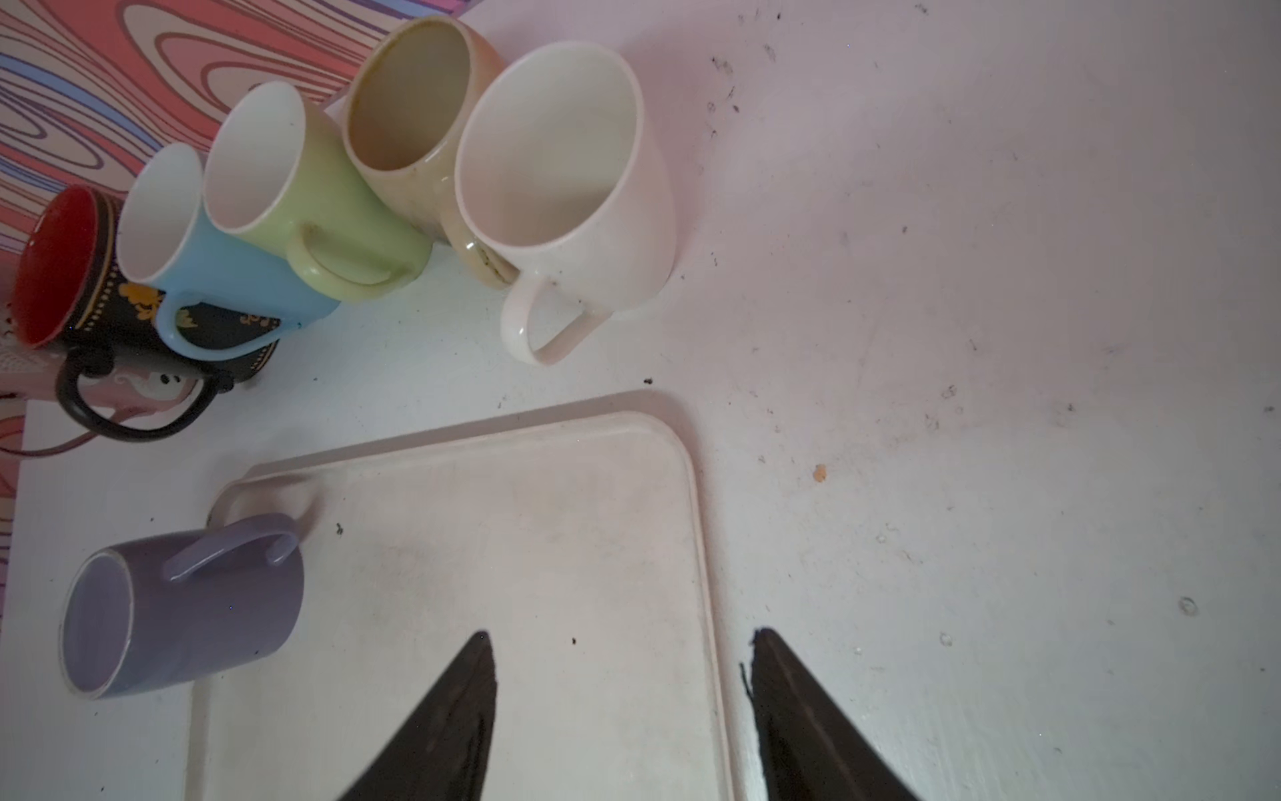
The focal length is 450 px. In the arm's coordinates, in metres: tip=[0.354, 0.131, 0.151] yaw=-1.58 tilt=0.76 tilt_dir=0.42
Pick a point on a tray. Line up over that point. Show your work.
Tray: at (531, 535)
Spot straight below the gripper: (710, 569)
Offset right in the picture ≈ -0.102 m
Offset up in the picture ≈ 0.012 m
Picture right, in the arm's axes = (cos(yaw), sin(yaw)) = (cos(-1.58), sin(-1.58)) = (-0.009, -1.000)
Picture up, in the arm's axes = (-sin(yaw), cos(yaw)) = (1.000, -0.009)
Move = offset right × picture right + offset up × picture up = -0.102 × (-0.009, -1.000) + 0.012 × (1.000, -0.009) = (0.013, 0.102) m
New position = tip + move = (0.354, 0.131) + (0.013, 0.102) = (0.367, 0.233) m
Length of the move = √(0.013² + 0.102²) = 0.103 m
Lined up to begin with (within 0.02 m)? 0.103 ≥ 0.02, so no
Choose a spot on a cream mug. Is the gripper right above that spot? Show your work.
Cream mug: at (420, 85)
Spot straight below the gripper: (710, 569)
Offset right in the picture ≈ -0.141 m
Offset up in the picture ≈ 0.246 m
Picture right, in the arm's axes = (cos(yaw), sin(yaw)) = (cos(-1.58), sin(-1.58)) = (-0.009, -1.000)
Picture up, in the arm's axes = (-sin(yaw), cos(yaw)) = (1.000, -0.009)
Move = offset right × picture right + offset up × picture up = -0.141 × (-0.009, -1.000) + 0.246 × (1.000, -0.009) = (0.247, 0.139) m
New position = tip + move = (0.354, 0.131) + (0.247, 0.139) = (0.601, 0.270) m
Length of the move = √(0.247² + 0.139²) = 0.283 m
Lined up (within 0.02 m)? 0.283 ≥ 0.02, so no
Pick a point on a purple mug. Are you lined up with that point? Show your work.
Purple mug: at (184, 605)
Spot straight below the gripper: (710, 569)
Offset right in the picture ≈ -0.288 m
Offset up in the picture ≈ -0.025 m
Picture right, in the arm's axes = (cos(yaw), sin(yaw)) = (cos(-1.58), sin(-1.58)) = (-0.009, -1.000)
Picture up, in the arm's axes = (-sin(yaw), cos(yaw)) = (1.000, -0.009)
Move = offset right × picture right + offset up × picture up = -0.288 × (-0.009, -1.000) + (-0.025) × (1.000, -0.009) = (-0.022, 0.288) m
New position = tip + move = (0.354, 0.131) + (-0.022, 0.288) = (0.332, 0.419) m
Length of the move = √((-0.022)² + 0.288²) = 0.289 m
Lined up (within 0.02 m)? 0.289 ≥ 0.02, so no
